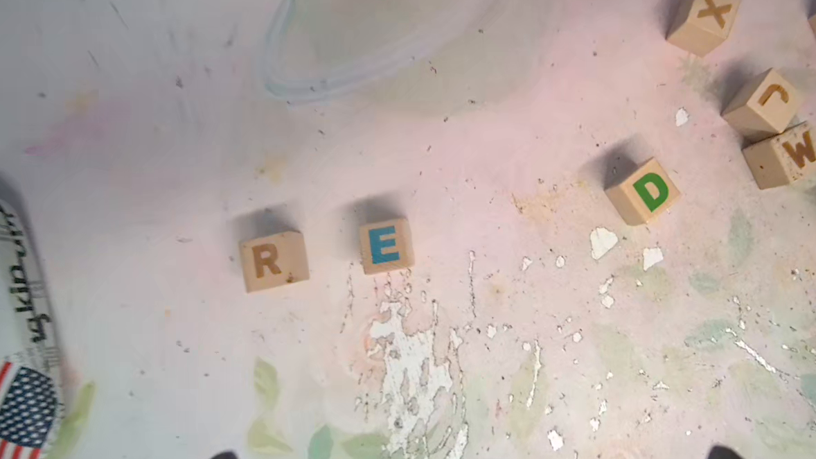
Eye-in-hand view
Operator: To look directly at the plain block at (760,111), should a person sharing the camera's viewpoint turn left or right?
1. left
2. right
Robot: 2
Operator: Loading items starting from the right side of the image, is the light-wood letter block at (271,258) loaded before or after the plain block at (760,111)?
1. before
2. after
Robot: 2
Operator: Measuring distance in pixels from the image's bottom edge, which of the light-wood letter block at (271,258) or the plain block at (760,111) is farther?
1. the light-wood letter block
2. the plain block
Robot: 2
